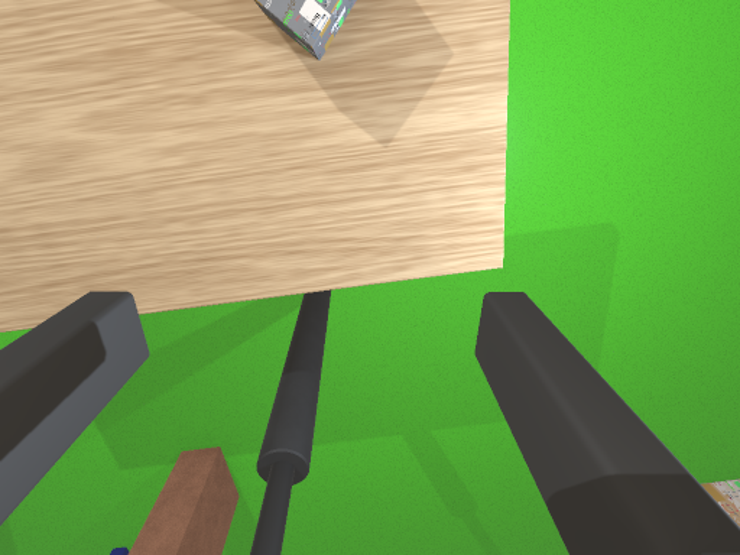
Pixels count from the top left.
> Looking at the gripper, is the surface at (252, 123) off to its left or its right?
left
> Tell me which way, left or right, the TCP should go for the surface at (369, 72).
right
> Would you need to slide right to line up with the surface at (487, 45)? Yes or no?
yes
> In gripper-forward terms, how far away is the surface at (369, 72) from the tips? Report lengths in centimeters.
around 37.5 centimeters
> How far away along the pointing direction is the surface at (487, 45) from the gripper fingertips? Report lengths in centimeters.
around 37.9 centimeters
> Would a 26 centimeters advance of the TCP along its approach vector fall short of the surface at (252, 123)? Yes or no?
yes
